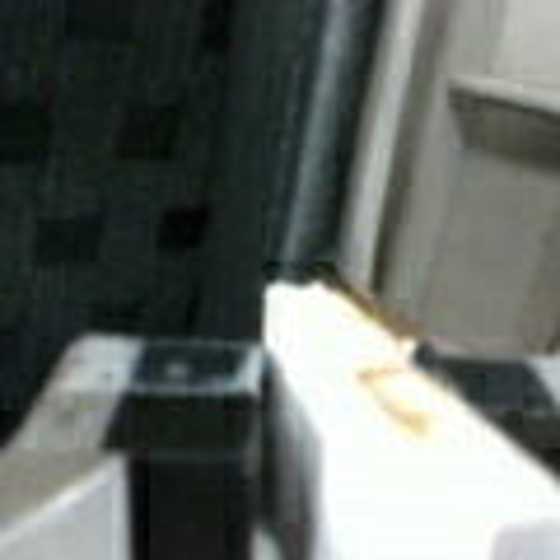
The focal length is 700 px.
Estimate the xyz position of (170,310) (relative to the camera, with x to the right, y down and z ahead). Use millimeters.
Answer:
(-85, 5, 451)

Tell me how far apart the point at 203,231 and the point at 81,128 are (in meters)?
0.108

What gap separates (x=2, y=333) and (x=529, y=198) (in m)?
0.285

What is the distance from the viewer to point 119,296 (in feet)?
1.364

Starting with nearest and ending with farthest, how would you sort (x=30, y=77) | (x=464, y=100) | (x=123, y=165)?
(x=464, y=100), (x=30, y=77), (x=123, y=165)

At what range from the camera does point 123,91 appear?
0.349 m

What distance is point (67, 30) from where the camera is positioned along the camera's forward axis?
31.5 cm

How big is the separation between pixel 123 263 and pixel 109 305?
0.028m

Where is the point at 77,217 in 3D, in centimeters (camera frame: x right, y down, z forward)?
(-11.7, -4.4, 36.8)

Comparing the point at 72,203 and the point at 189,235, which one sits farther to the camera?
the point at 189,235

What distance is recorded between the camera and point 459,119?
206 mm

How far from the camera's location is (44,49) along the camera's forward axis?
12.31 inches

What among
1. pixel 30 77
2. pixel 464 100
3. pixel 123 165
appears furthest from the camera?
pixel 123 165

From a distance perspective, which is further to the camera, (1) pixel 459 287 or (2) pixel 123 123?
(2) pixel 123 123

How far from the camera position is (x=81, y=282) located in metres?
0.392

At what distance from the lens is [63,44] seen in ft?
1.040

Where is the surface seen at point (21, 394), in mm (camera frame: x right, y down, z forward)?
(-159, 52, 404)

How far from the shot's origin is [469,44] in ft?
0.642

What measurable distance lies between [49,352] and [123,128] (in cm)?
13.5

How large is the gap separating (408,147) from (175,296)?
254 mm

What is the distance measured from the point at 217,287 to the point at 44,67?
143 millimetres

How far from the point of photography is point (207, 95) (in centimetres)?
38.4
